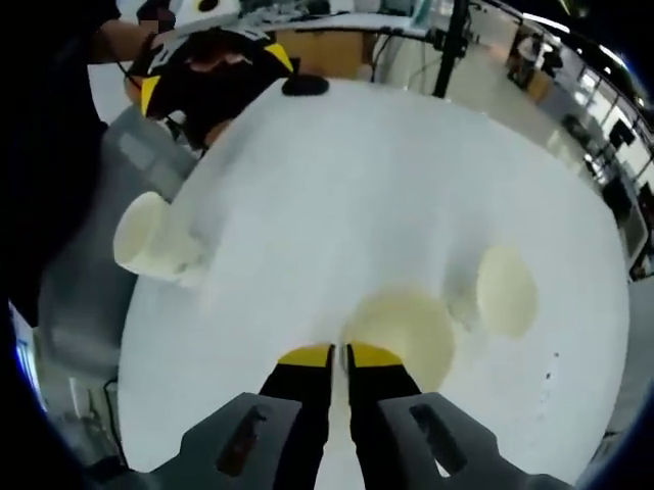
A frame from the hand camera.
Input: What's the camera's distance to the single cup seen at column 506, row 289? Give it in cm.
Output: Approximately 12.5 cm.
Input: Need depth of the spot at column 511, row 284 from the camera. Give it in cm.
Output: Looks like 12.7 cm.
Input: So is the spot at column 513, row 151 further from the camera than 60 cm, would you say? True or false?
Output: False.
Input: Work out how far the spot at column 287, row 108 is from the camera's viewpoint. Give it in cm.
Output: 32.7 cm from the camera.
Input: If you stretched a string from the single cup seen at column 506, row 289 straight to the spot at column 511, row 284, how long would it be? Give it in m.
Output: I'd say 0.008 m.
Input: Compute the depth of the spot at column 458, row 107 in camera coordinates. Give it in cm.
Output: I'd estimate 34.3 cm.
